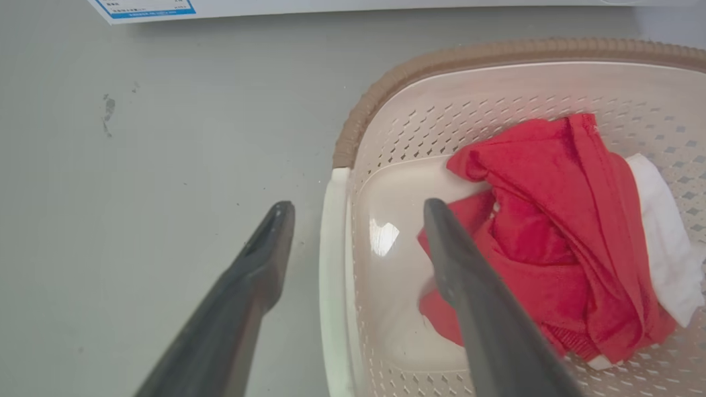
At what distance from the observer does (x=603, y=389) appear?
0.24m

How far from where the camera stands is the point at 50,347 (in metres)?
0.30

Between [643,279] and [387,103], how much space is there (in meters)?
0.22

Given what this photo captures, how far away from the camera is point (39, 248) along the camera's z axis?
311mm

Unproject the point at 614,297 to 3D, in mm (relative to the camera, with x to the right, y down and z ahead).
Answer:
(186, 71, 223)

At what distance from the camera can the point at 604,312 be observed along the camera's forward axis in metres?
0.23

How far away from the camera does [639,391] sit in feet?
0.75

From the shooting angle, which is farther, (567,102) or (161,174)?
(161,174)

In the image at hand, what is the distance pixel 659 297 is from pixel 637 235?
54 mm

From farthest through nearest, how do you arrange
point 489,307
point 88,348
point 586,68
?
point 88,348, point 586,68, point 489,307

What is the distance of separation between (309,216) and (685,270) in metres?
0.31

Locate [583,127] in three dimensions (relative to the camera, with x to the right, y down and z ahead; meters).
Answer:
(0.172, -0.053, 0.234)

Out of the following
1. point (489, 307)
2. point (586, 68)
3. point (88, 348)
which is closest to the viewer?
point (489, 307)

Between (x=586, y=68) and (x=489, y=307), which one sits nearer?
(x=489, y=307)

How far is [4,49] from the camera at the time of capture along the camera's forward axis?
331 millimetres

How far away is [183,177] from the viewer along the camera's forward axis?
0.32 metres

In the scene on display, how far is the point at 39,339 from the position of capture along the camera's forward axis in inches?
11.86

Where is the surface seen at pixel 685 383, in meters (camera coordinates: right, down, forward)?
(0.241, 0.135, 0.217)

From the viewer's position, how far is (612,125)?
250mm

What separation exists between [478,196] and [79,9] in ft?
1.49

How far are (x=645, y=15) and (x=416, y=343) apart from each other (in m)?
0.47

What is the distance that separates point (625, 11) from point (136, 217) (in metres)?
0.59

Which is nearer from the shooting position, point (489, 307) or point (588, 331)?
point (489, 307)
